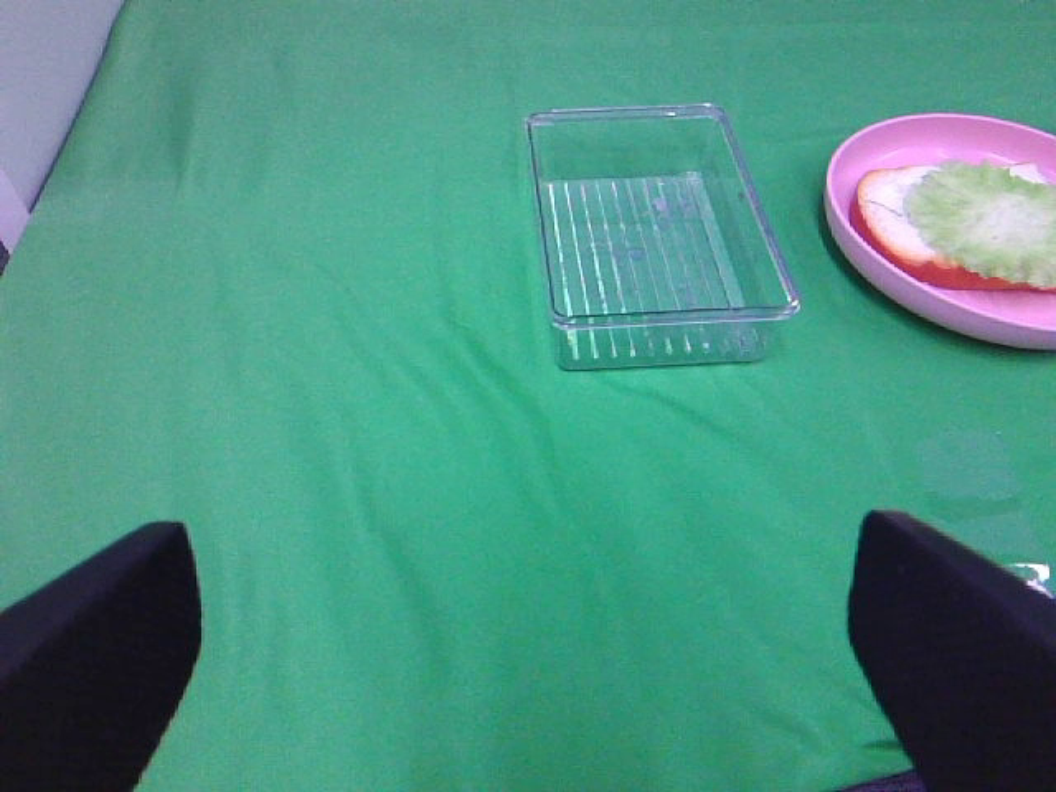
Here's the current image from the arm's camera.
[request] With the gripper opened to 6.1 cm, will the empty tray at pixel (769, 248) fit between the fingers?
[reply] no
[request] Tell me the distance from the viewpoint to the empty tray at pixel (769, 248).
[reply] 18.3 in
